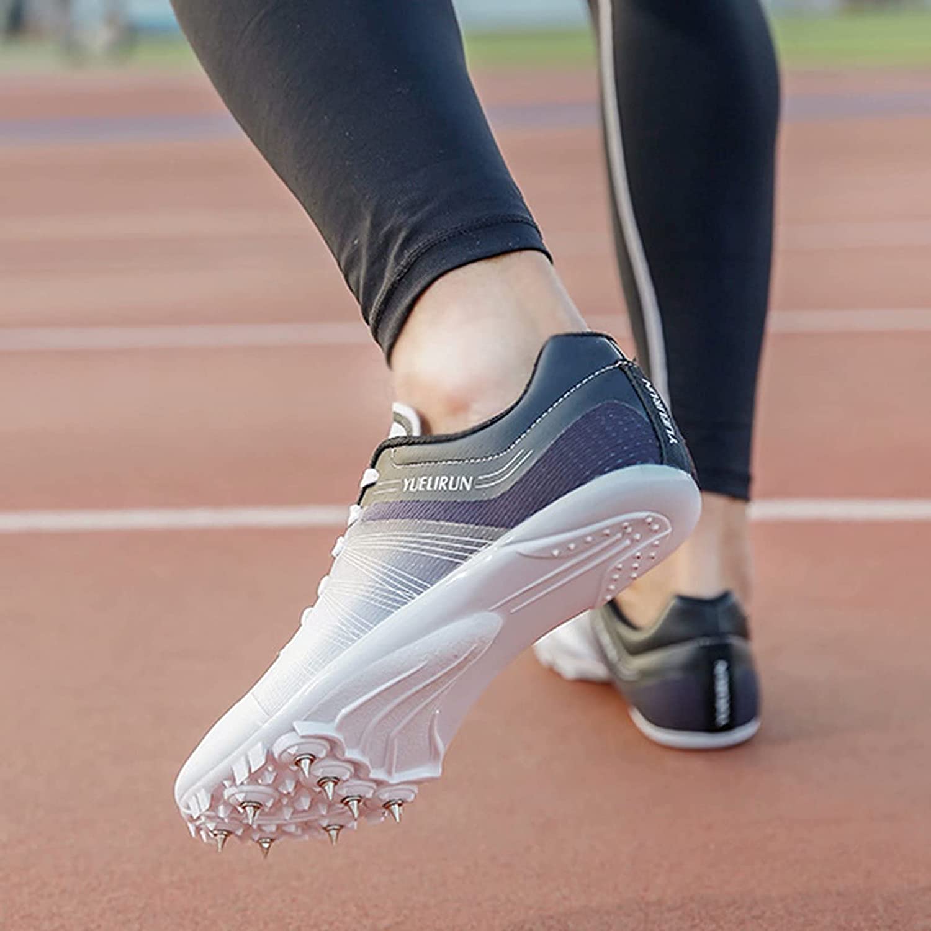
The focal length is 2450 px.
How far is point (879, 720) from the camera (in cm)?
133.5
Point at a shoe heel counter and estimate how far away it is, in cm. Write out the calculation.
Position in the image: (698, 688)
Edges: (625, 697), (756, 679)
Apparent size = √((756 - 625)² + (697 - 679)²) = 132 px
Physical size ≈ 6.9 cm
Depth = focal length × physical size / apparent size = 2450 × 6.9 / 132 = 128.1 cm
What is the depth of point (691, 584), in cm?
130.9
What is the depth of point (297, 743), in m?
0.989
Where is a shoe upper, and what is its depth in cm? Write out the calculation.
Position in the image: (473, 493)
Edges: (179, 780), (637, 370)
Apparent size = √((637 - 179)² + (780 - 370)²) = 615 px
Physical size ≈ 25.2 cm
Depth = focal length × physical size / apparent size = 2450 × 25.2 / 615 = 100.4 cm
